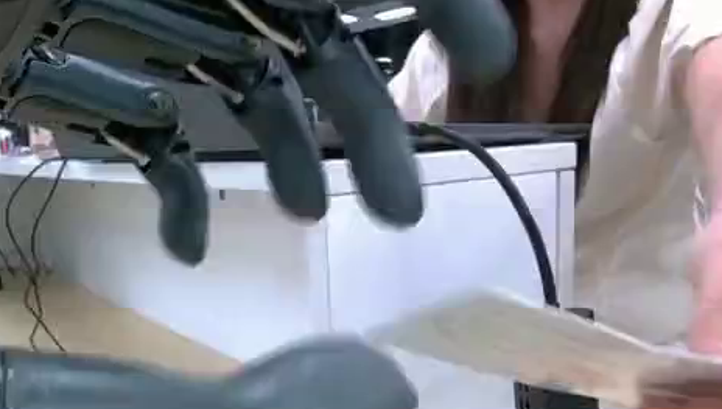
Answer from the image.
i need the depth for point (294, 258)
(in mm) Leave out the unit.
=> 688
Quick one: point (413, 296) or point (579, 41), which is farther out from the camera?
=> point (579, 41)
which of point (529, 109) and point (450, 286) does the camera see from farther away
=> point (529, 109)
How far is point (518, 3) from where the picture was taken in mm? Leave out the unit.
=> 624
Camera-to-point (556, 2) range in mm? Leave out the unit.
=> 606
